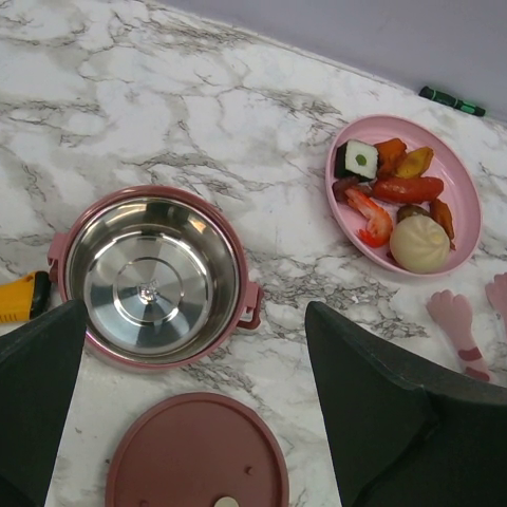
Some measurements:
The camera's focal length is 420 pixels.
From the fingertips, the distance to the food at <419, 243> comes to 32.9 centimetres.
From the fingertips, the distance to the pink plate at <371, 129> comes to 42.8 centimetres.
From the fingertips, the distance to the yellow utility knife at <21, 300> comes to 22.5 centimetres.
